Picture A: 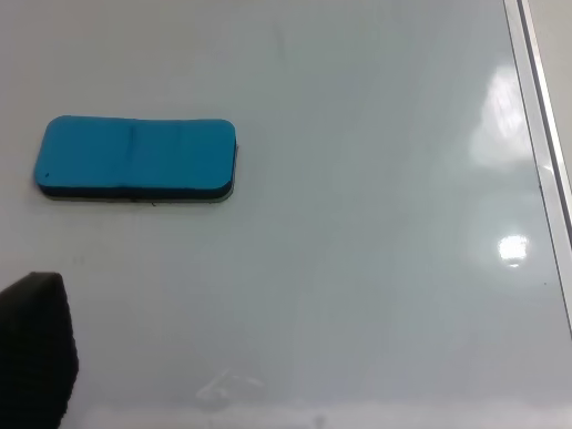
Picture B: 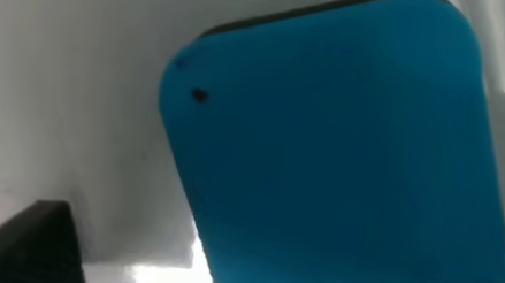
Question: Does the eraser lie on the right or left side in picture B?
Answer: right

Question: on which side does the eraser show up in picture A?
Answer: left

